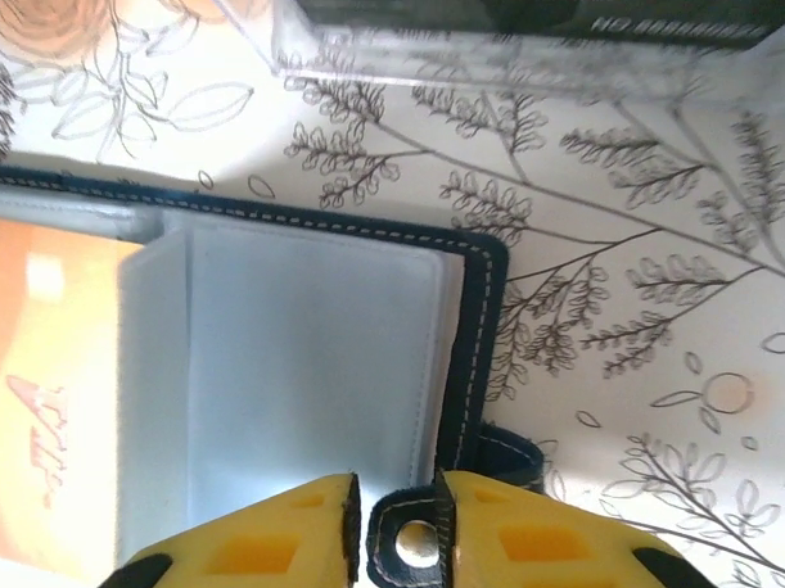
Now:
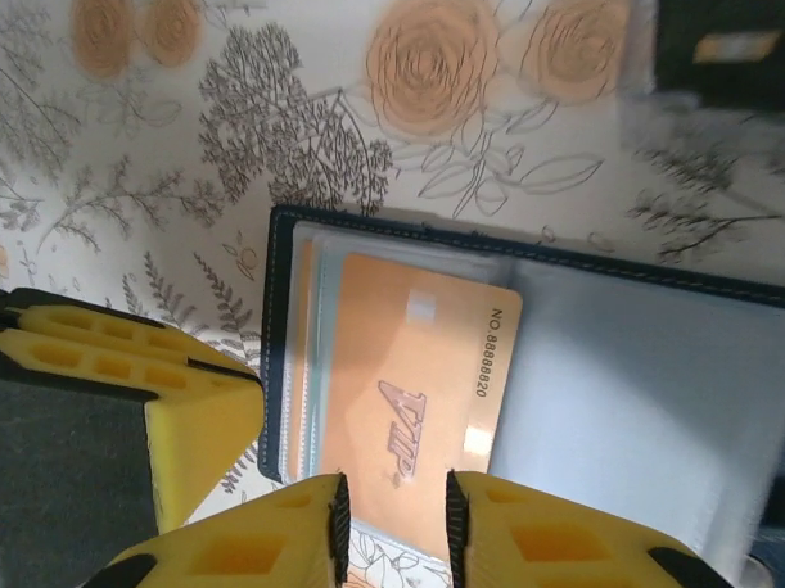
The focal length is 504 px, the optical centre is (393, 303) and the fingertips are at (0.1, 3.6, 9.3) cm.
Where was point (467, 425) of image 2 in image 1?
[119, 419]
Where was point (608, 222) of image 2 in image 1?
[266, 163]
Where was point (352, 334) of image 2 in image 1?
out of view
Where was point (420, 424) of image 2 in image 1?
[65, 425]
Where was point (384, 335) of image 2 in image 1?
[5, 316]
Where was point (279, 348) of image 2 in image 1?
out of view
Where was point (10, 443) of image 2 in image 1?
out of view
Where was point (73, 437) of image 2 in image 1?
out of view
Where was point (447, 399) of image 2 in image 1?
[92, 390]
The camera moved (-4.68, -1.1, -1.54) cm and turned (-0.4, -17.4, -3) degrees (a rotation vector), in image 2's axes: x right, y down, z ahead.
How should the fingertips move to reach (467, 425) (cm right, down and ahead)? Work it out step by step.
Match in image 1: (119, 419)
Lens distortion: small
Corrected for the turn = (119, 419) rotated by (0.4, 17.4, 3) degrees = (289, 394)
Parallax in x = 289 − 467 = -178 px
Pixels from centre = 289 − 393 = -104 px
Depth = (focal length × move right − pixels from centre × move ahead) / parallax = (504 × (-4.68) − (-104) × (-1.54)) / (-178) = (-2358.72 − 160.16) / (-178) = -2518.88 / (-178) = 14.2 cm
Right of the camera = (x − centre x) × depth / focal length = (467 − 393) × 14.2 / 504 = 2.1 cm
Down from the camera = (y − centre y) × depth / focal length = (425 − 303) × 14.2 / 504 = 3.4 cm
From the fingertips = (right, down, depth) − fingertips = (2.1, 3.4, 14.2) − (0.1, 3.6, 9.3) = (2.0, -0.2, 4.9) cm
Would closing now pinch that exact spot? no
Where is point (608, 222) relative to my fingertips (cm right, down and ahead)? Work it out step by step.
Match in image 1: (266, 163)
Lens distortion: small
Corrected for the turn = (266, 163) rotated by (0.4, 17.4, 3) degrees = (429, 161)
Parallax in x = 429 − 608 = -179 px
Pixels from centre = 429 − 393 = 36 px
Depth = (focal length × move right − pixels from centre × move ahead) / parallax = (504 × (-4.68) − 36 × (-1.54)) / (-179) = (-2358.72 − (-55.44)) / (-179) = -2303.28 / (-179) = 12.9 cm
Right of the camera = (x − centre x) × depth / focal length = (608 − 393) × 12.9 / 504 = 5.5 cm
Down from the camera = (y − centre y) × depth / focal length = (222 − 303) × 12.9 / 504 = -2.1 cm
From the fingertips = (right, down, depth) − fingertips = (5.5, -2.1, 12.9) − (0.1, 3.6, 9.3) = (5.4, -5.7, 3.6) cm
Would closing now pinch that exact spot? no
